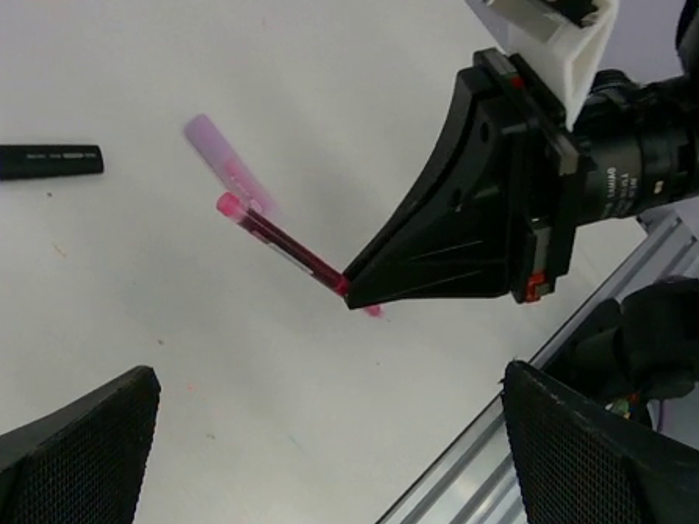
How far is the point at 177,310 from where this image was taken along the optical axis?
18.00 inches

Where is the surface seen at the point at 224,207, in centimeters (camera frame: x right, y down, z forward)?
(-5.4, -2.3, 26.6)

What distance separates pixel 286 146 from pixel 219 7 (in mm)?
158

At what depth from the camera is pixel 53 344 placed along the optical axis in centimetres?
40.9

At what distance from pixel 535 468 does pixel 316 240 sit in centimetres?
42.4

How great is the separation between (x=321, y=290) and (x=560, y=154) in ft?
1.018

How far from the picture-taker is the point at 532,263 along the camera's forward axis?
0.280 meters

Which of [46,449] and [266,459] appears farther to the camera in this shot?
[266,459]

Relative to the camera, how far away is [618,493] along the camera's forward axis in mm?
86

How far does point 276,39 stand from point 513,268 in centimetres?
41.6

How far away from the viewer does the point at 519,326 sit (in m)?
0.600

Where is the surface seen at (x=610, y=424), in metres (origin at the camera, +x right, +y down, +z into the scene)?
(0.044, 0.027, 0.101)

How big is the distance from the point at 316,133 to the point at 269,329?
8.02 inches

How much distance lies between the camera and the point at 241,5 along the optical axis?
0.609 metres

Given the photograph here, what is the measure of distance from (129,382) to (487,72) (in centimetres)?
20.4

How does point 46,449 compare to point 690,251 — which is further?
point 690,251

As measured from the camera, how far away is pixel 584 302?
65.5 centimetres

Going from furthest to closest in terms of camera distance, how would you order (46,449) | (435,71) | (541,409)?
1. (435,71)
2. (541,409)
3. (46,449)

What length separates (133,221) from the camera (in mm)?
470

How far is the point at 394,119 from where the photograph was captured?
2.092ft

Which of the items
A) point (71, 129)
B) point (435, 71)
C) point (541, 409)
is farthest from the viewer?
point (435, 71)

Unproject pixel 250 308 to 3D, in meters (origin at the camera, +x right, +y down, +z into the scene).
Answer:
(-0.078, 0.038, 0.484)

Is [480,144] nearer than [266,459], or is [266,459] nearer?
[480,144]
